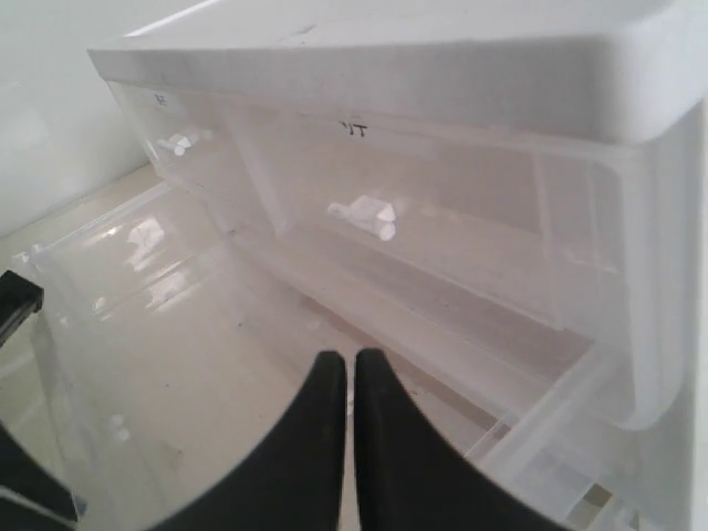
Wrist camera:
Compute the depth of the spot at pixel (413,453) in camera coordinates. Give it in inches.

Approximately 3.0 inches

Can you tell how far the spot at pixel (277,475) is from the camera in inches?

Approximately 2.8 inches

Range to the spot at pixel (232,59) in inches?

Approximately 6.9 inches

